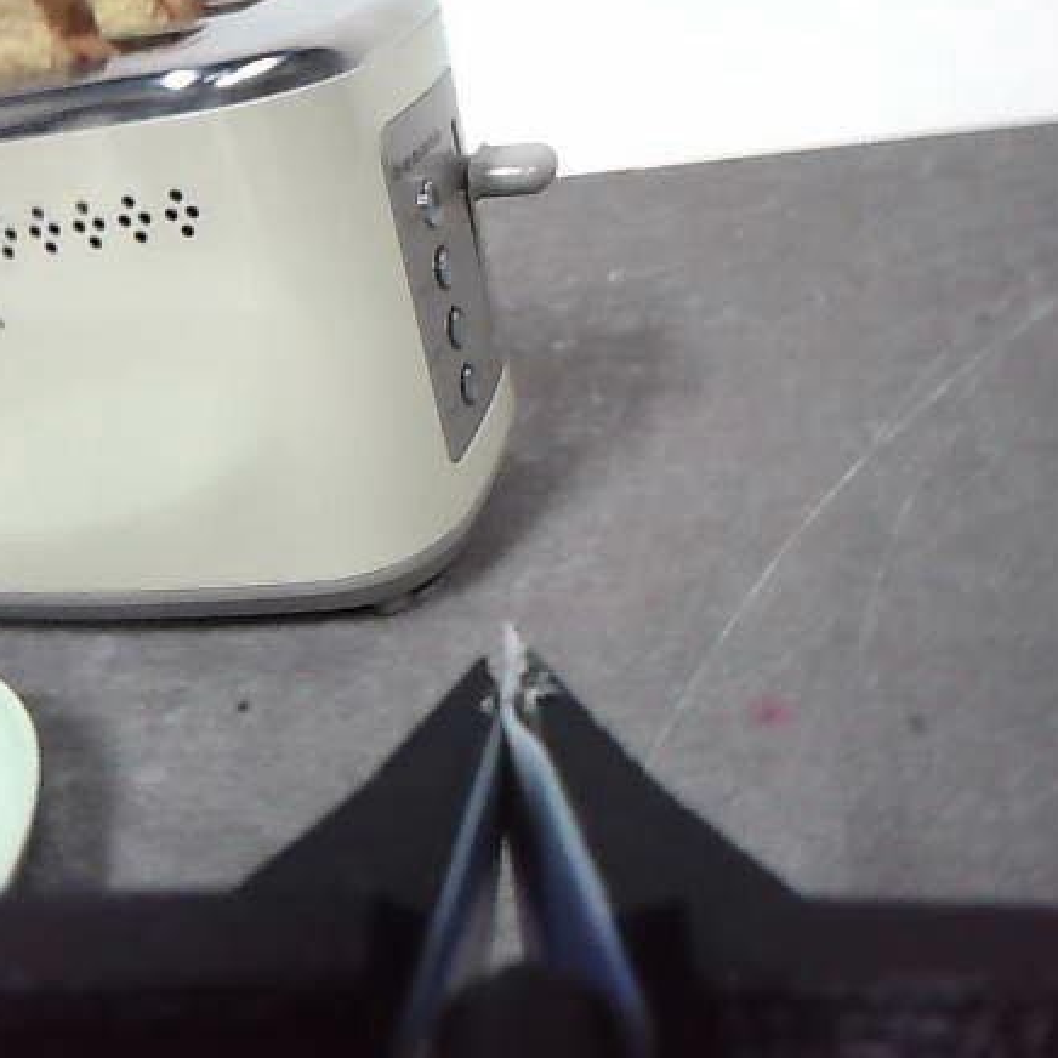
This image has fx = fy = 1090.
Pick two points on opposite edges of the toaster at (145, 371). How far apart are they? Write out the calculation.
Actual size ≈ 17.8 cm
Endpoints: (123, 53), (163, 615)
Apparent size = √((163 - 123)² + (615 - 53)²) = 563 px
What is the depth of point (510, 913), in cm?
26.1
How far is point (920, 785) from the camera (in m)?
0.273
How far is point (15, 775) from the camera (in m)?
0.305
